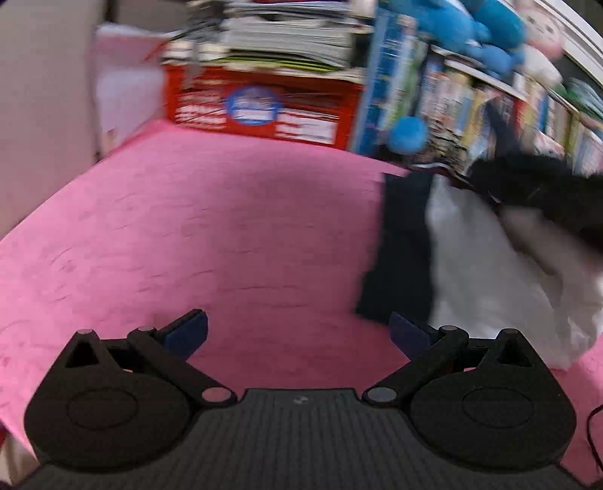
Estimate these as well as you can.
Tell me which of the spot at (x=225, y=136) and the spot at (x=470, y=357) sits nearer to the lens. The spot at (x=470, y=357).
I need to know: is the spot at (x=198, y=187) over 47 cm from the camera? No.
Quick one: depth of the spot at (x=476, y=302), in cm? Approximately 19 cm.
How far back from the lens is the spot at (x=191, y=314), in cm? Approximately 12 cm.
The spot at (x=357, y=357) or the spot at (x=286, y=303): which one is nearer the camera? The spot at (x=357, y=357).
